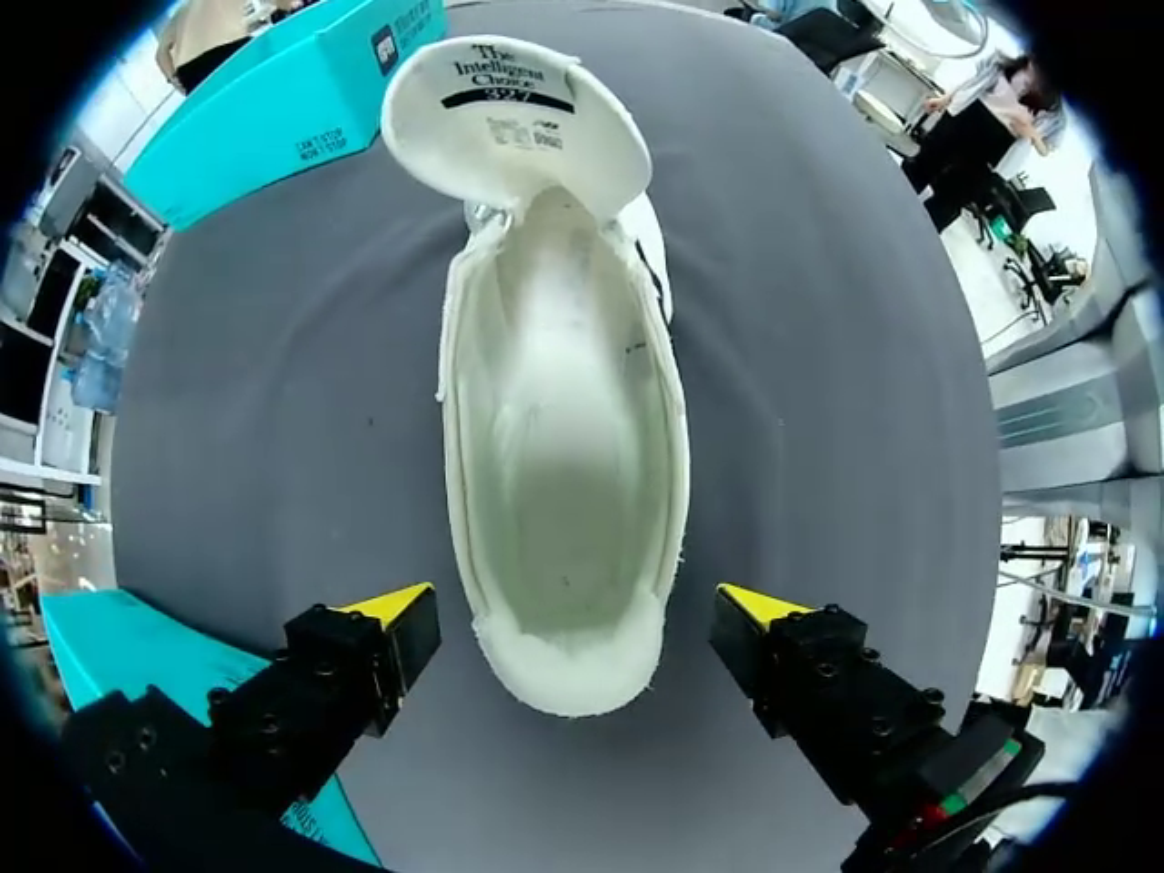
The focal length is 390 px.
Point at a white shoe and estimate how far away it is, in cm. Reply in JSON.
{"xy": [568, 462], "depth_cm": 19.0}
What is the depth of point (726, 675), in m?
0.187
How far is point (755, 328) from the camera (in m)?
0.218
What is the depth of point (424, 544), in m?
0.187
